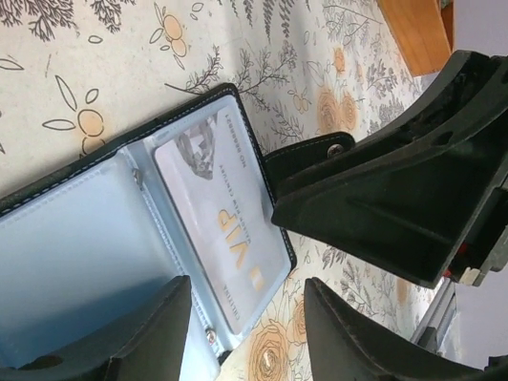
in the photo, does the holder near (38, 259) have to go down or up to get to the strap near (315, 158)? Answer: up
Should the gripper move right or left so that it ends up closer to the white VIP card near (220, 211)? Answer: left
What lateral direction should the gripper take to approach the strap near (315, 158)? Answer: right
